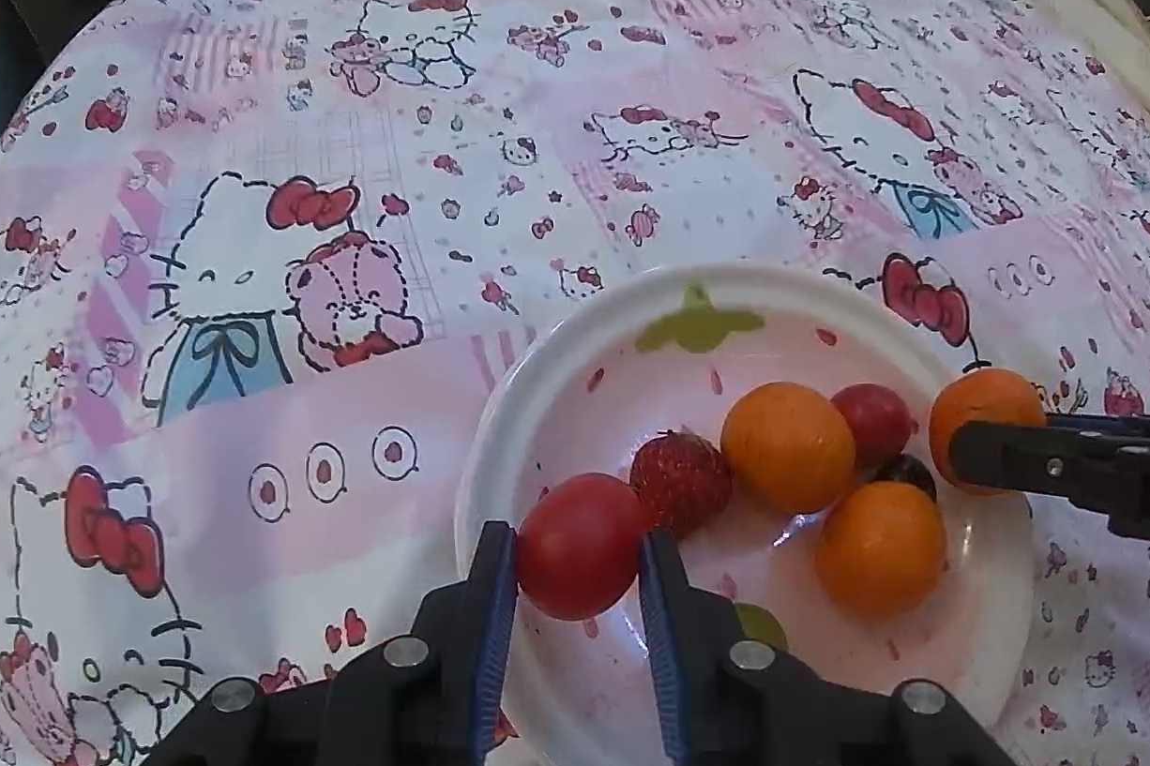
Input: In image coordinates, must the red cherry tomato located at [579, 539] move up or down to reach the white plate located at [583, 399]?
Output: up
Input: Does the red cherry tomato located at [579, 539] measure over 1.6 cm across? Answer yes or no.
Output: Yes
Input: Versus the white plate located at [583, 399], is the red cherry tomato located at [579, 539] closer or farther in camera depth?
Output: closer
